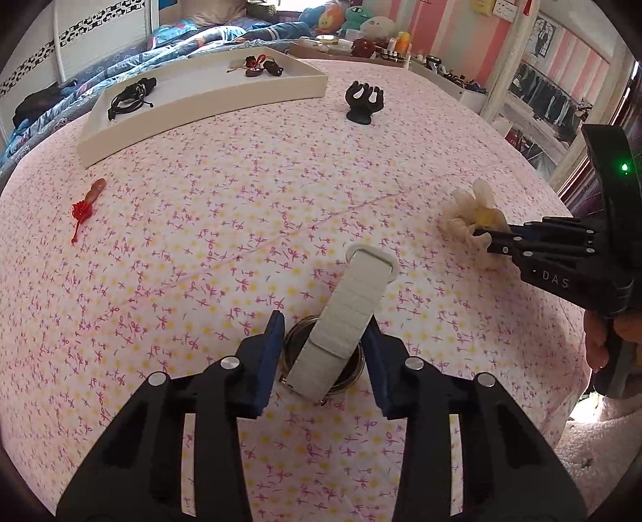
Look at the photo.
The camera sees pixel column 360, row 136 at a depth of 24.7 cm.
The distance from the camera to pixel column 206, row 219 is 16.0 cm.
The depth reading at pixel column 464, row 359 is 13.1 cm.
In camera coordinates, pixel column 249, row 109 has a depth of 25.2 cm.
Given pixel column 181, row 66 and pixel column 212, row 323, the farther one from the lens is pixel column 181, row 66.
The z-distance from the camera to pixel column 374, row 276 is 10.9 cm.
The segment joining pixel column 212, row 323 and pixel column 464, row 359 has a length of 15.6 cm.
